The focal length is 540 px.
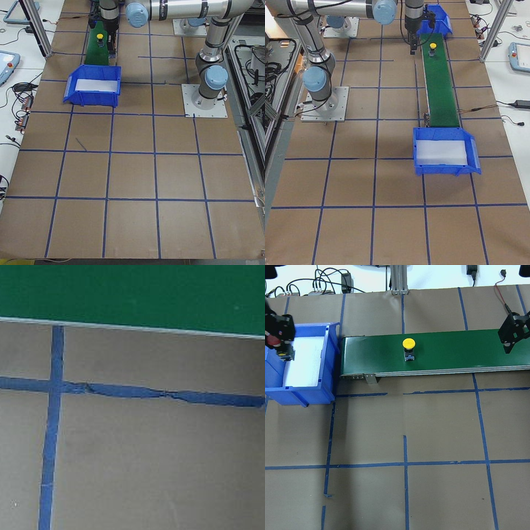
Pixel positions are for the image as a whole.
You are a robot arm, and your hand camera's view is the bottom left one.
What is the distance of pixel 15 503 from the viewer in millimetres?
452

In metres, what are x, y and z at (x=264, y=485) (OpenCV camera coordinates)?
(0.113, 0.076, 0.476)

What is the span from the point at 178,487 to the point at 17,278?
0.722 feet

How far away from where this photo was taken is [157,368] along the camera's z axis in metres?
0.46

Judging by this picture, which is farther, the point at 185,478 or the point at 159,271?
the point at 185,478

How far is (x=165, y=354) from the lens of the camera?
45.9 centimetres

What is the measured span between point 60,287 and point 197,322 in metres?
0.10

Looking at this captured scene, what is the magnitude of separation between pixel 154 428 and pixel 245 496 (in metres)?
0.10

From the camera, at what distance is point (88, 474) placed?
45.8cm

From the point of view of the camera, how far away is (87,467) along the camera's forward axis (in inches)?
18.01

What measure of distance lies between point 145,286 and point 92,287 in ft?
0.12

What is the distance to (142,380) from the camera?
0.46 metres

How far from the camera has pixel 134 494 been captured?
46.4 cm

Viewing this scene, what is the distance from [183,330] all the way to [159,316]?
0.02m

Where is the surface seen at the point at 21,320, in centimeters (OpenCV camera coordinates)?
(-7.7, -5.4, 37.6)

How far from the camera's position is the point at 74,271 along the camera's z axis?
0.38 m

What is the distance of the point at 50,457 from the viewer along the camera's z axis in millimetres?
453

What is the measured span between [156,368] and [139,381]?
1.8 cm

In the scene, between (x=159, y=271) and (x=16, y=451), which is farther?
(x=16, y=451)

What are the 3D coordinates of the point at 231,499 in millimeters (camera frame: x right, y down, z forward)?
(85, 88, 474)
